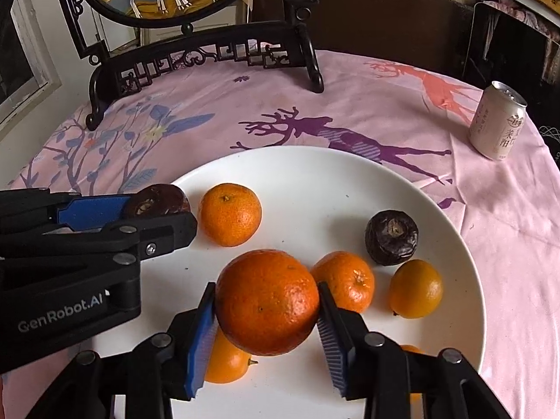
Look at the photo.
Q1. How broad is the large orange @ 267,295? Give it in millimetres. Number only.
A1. 40

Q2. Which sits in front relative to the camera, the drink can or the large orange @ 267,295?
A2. large orange

